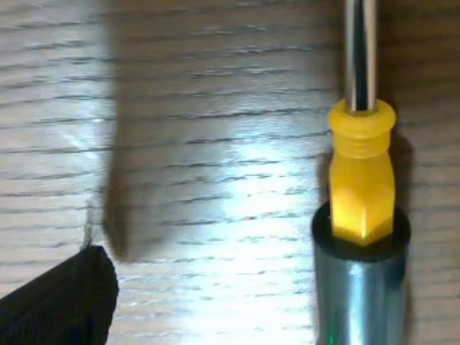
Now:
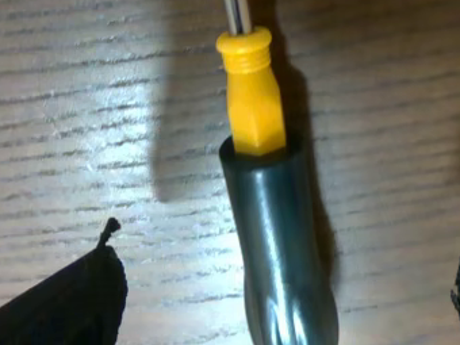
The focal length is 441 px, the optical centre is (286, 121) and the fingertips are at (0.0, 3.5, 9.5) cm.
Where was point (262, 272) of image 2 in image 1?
out of view
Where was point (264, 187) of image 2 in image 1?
[363, 280]
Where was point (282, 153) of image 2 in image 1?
[387, 244]
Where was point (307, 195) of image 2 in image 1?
[402, 281]
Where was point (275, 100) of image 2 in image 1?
[389, 188]
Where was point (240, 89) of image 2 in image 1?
[352, 176]
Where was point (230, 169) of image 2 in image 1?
[322, 251]
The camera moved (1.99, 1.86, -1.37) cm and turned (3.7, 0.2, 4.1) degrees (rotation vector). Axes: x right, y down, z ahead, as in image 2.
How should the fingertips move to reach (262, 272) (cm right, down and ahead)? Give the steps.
In image 1: out of view, so can't triangulate
Estimated depth: about 10.0 cm
Right of the camera = (x - centre x) * depth / focal length = (262 - 286) * 10.0 / 441 = -0.5 cm
Down from the camera = (y - centre y) * depth / focal length = (272 - 121) * 10.0 / 441 = 3.4 cm
From the fingertips = (right, down, depth) - fingertips = (-0.5, 3.4, 10.0) - (0.0, 3.5, 9.5) = (-0.5, -0.1, 0.5) cm
If I closed now, would that point be between the fingertips? yes
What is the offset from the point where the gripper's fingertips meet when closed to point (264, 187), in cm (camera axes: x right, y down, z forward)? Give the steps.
In image 1: (363, 280)
Lens distortion: small
Corrected for the turn = (363, 280) rotated by (-3.7, -0.2, -4.1) degrees = (376, 307)
Disparity in y = 307 - 187 = 120 px
Pixels from centre = 307 - 121 = 186 px
Depth = (focal length * move down - pixels from centre * move ahead) / disparity = (441 * 1.86 - 186 * (-1.37)) / 120 = (820.26 - (-254.82)) / 120 = 1075.08 / 120 = 9.0 cm
Right of the camera = (x - centre x) * depth / focal length = (264 - 286) * 9.0 / 441 = -0.4 cm
Down from the camera = (y - centre y) * depth / focal length = (187 - 121) * 9.0 / 441 = 1.3 cm
From the fingertips = (right, down, depth) - fingertips = (-0.4, 1.3, 9.0) - (0.0, 3.5, 9.5) = (-0.4, -2.2, -0.5) cm
If I closed now, would that point be between the fingertips? no
